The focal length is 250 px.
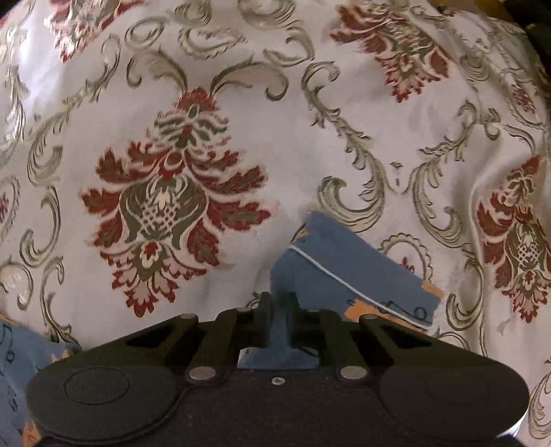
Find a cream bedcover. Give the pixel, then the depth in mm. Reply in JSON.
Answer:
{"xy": [269, 144], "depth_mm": 207}

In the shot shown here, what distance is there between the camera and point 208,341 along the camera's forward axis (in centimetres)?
7.0

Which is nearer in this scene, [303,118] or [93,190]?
[93,190]

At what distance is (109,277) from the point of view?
0.160 m

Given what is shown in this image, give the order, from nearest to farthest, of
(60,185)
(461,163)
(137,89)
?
(60,185) < (137,89) < (461,163)

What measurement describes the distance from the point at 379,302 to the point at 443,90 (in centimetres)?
23.3

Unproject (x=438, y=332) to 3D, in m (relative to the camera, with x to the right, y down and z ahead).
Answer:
(0.137, 0.081, 0.180)

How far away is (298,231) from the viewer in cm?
18.4

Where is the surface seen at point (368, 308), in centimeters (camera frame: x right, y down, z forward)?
(6.6, 5.2, 17.6)

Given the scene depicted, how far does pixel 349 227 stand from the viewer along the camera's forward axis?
0.193 metres

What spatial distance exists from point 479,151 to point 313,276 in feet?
0.730

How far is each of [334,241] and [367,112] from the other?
0.140 meters

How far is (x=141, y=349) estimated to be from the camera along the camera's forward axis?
0.202 ft

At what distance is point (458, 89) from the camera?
0.197 m

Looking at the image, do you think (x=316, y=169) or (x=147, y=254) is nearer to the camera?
(x=147, y=254)

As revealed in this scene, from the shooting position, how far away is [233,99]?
0.682ft

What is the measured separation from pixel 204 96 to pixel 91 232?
0.154 meters

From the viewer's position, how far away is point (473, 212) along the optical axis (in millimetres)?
203

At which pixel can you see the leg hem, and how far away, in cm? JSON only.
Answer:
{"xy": [344, 271], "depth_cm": 17.8}
